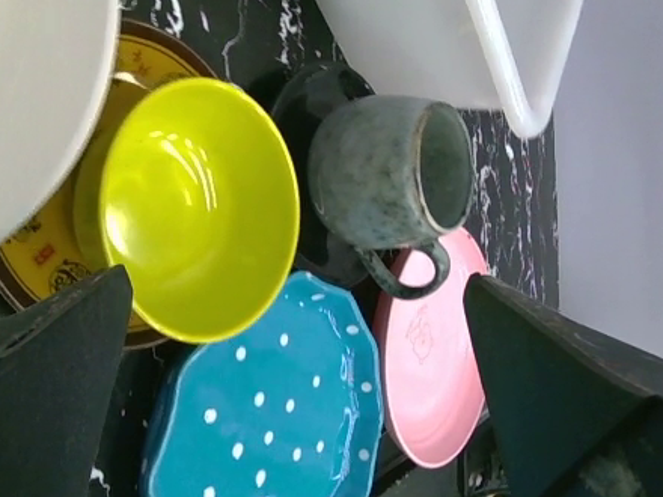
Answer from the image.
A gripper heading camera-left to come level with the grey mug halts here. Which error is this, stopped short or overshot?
overshot
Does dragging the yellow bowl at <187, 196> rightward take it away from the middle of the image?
no
